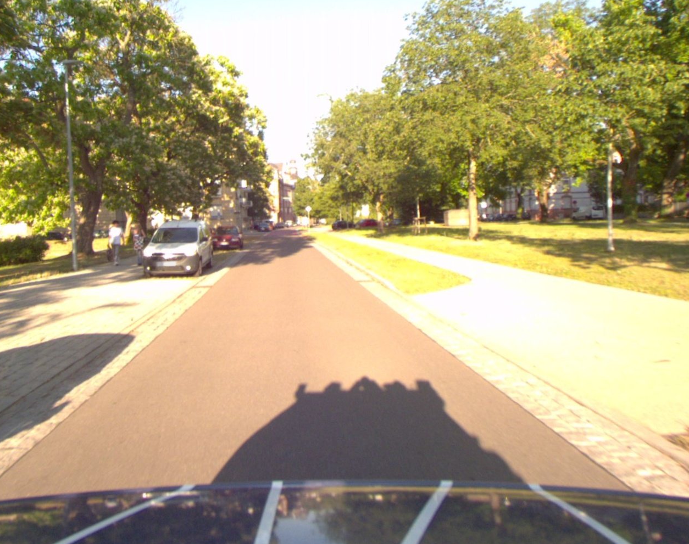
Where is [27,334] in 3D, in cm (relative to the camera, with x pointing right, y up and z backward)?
(-508, -101, -744)

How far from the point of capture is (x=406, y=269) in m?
15.3

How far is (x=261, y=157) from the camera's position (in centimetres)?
4804

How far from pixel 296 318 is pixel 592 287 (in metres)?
6.12

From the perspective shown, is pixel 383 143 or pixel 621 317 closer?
pixel 621 317

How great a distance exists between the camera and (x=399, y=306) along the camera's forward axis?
1007cm

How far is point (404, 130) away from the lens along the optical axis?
19.1 meters

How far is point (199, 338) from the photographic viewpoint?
7425mm

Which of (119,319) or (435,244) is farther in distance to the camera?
(435,244)

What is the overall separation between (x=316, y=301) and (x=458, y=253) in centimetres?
1021

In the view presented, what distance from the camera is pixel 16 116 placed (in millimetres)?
12401

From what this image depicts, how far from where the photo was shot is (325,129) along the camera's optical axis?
133 ft

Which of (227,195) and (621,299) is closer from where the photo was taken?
(621,299)

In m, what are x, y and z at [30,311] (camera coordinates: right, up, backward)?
(-6.18, -0.79, -9.13)

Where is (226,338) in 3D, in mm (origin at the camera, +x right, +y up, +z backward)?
(-1820, -986, -7417)

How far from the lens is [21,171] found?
69.0ft

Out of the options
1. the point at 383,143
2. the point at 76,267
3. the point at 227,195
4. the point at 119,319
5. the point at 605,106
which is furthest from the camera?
the point at 227,195

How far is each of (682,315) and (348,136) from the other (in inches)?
1325

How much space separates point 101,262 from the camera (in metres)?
19.2

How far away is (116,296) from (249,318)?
449 cm

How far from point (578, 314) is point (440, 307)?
88.6 inches

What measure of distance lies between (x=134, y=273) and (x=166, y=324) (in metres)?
8.48

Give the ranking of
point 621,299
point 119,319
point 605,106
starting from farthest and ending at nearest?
point 605,106
point 621,299
point 119,319
